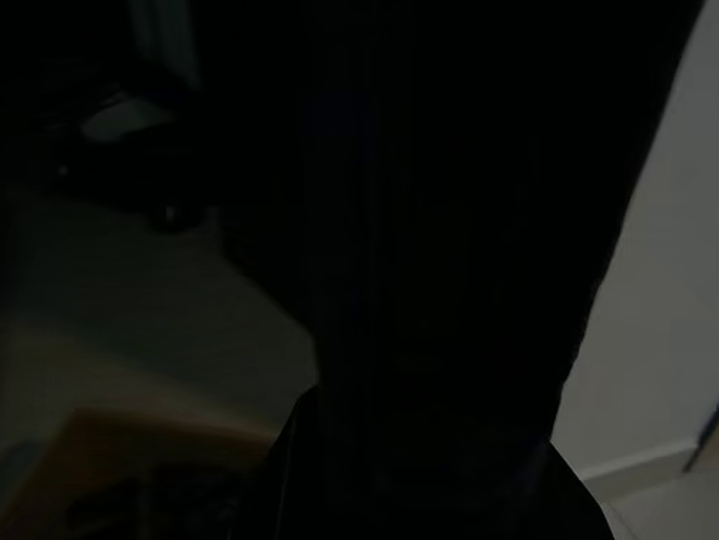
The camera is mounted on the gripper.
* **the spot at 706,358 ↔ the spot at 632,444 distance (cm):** 17
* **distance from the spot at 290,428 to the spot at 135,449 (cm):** 86
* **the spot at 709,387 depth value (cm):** 85
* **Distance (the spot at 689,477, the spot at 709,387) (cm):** 22
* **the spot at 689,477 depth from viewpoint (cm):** 98
